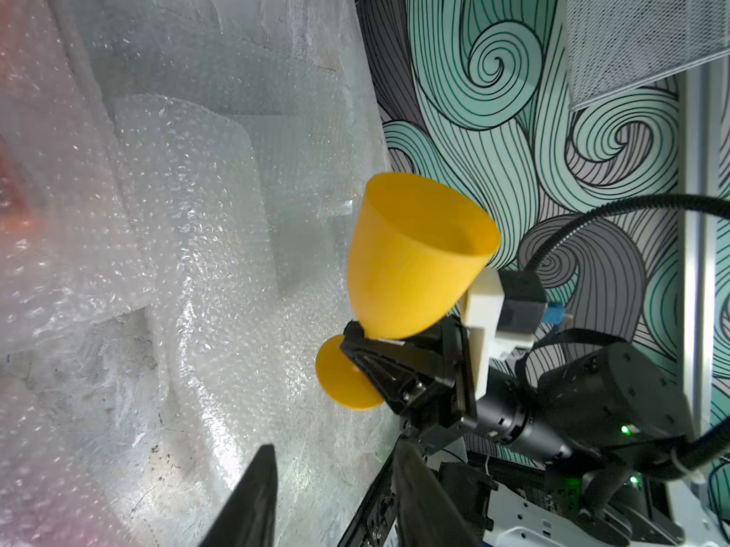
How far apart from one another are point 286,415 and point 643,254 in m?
0.59

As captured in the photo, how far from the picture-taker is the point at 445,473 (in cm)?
47.8

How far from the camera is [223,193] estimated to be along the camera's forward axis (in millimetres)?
298

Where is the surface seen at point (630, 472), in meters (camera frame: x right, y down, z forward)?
(0.194, 0.138, 0.244)

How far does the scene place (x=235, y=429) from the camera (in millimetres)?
290

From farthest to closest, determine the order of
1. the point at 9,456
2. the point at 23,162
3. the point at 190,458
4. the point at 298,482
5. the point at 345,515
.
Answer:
the point at 345,515 > the point at 298,482 > the point at 190,458 > the point at 23,162 > the point at 9,456

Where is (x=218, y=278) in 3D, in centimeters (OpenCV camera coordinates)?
(-14.4, 0.5, 28.6)

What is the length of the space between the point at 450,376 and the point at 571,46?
1.413ft

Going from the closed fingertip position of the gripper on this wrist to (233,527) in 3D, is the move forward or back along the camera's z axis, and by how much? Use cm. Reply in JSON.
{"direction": "back", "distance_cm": 3.4}

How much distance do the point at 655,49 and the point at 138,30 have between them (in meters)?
0.54

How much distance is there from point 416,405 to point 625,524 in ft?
0.57

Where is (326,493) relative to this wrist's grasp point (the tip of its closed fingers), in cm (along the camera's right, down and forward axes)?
(-4.2, 21.4, 29.4)

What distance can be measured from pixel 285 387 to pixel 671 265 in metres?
0.60

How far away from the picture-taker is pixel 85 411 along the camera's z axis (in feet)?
0.65

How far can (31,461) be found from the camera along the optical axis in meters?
0.12

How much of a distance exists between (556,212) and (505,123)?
167 millimetres

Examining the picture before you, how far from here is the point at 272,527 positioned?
84mm

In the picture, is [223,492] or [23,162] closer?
[23,162]

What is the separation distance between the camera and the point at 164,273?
0.801ft

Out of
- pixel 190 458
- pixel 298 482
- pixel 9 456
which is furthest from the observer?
pixel 298 482

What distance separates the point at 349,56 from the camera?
50.5 centimetres

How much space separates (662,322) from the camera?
0.55 meters

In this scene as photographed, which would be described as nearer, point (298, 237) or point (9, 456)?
point (9, 456)

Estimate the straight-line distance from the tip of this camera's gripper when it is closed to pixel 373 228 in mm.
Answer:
110

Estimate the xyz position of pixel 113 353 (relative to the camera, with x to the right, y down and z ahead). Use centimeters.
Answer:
(-19.2, 5.8, 21.4)

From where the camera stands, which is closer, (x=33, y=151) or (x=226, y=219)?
(x=33, y=151)

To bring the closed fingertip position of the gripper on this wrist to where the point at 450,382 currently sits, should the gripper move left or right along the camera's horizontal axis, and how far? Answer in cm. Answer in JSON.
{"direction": "right", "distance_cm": 7.2}
